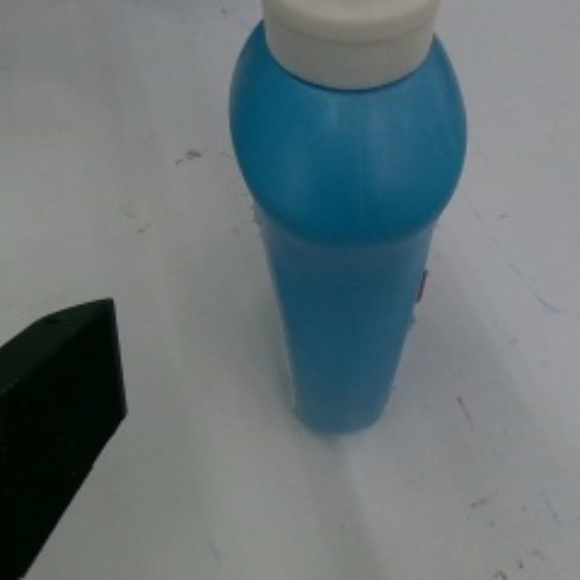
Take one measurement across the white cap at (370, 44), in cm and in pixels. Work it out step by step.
Real span ~ 2.9 cm
Edges: (269, 44), (428, 44)
Span in pixels = 428 - 269 = 159 px
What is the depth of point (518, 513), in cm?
22.1
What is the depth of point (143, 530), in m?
0.219
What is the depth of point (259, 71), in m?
0.102
